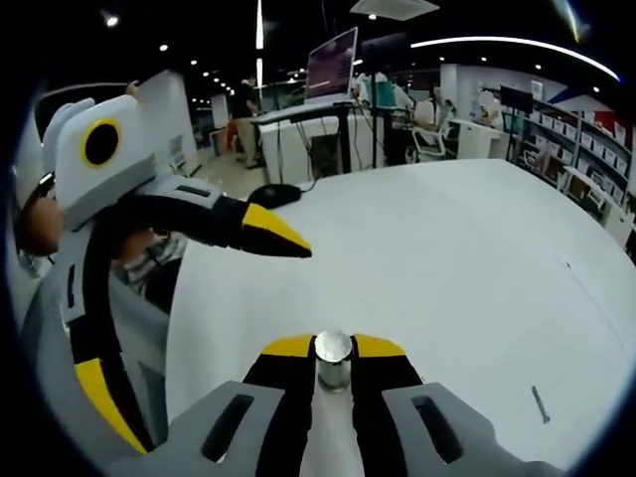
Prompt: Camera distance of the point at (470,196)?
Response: 36.8 cm.

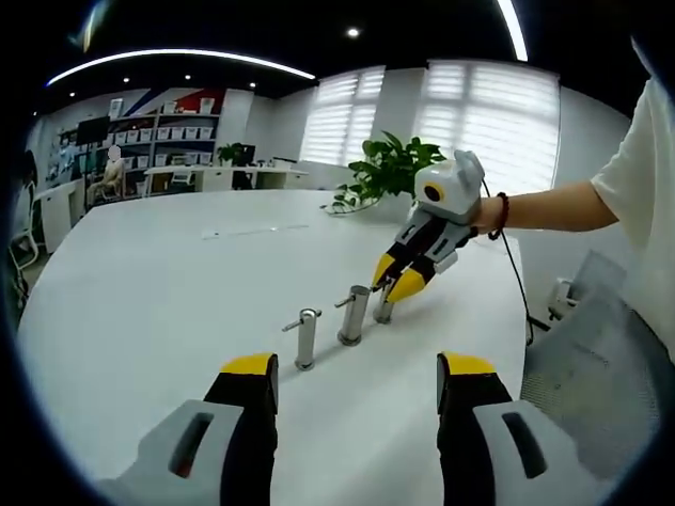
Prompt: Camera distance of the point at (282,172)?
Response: 320.3 cm.

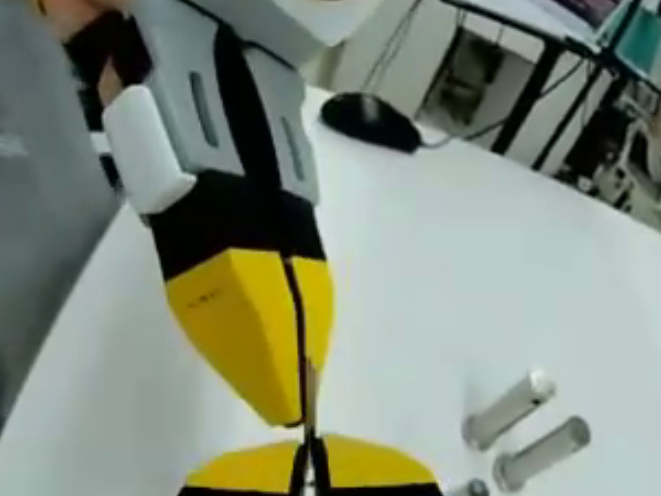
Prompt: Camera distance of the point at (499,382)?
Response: 30.0 cm.

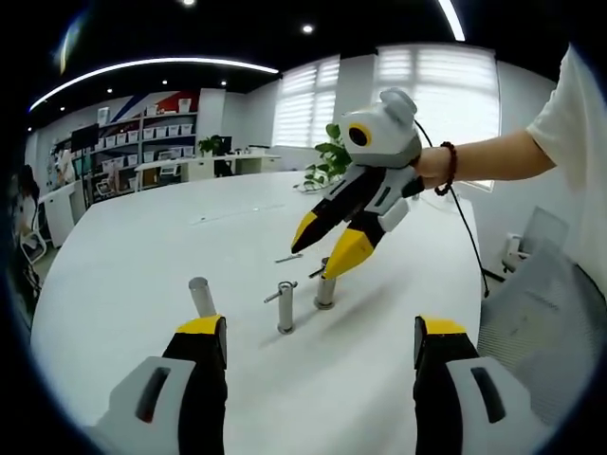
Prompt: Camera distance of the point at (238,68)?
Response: 328.2 cm.

